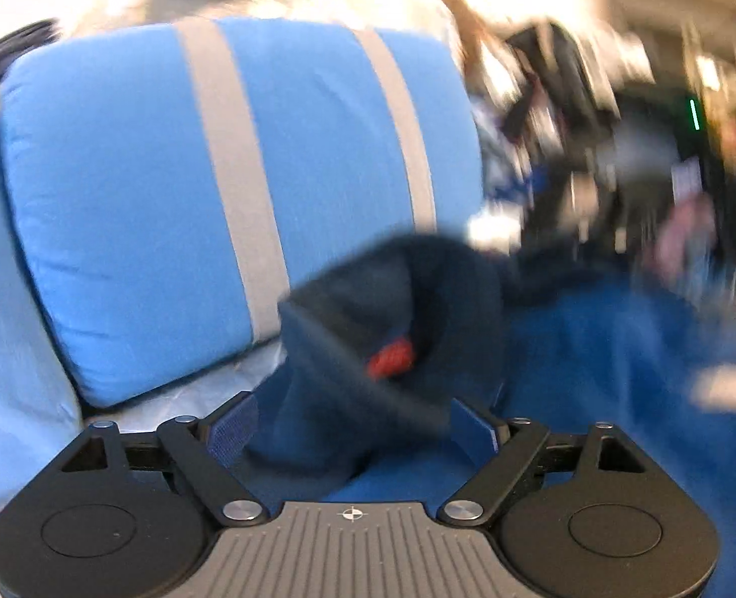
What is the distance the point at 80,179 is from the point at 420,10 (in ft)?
2.261

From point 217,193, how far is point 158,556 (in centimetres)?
30.0

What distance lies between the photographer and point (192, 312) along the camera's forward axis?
0.299 meters

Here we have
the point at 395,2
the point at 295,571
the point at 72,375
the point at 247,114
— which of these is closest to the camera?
the point at 295,571

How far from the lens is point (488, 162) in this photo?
0.585m

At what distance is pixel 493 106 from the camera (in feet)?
1.800

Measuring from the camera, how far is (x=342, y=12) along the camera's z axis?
0.474 m

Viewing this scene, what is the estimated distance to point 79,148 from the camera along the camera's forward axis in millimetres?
215

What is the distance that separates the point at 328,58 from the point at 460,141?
0.241m

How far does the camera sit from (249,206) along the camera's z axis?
0.314 metres

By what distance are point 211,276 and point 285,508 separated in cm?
27.7

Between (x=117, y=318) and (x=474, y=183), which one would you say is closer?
(x=117, y=318)

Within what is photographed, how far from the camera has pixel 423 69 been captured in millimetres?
459

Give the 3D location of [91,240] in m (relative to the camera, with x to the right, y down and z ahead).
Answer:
(-0.217, -0.049, 0.233)

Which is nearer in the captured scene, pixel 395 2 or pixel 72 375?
pixel 72 375

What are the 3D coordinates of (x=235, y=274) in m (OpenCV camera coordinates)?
(-0.117, -0.023, 0.317)

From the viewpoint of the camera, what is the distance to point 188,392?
0.291m
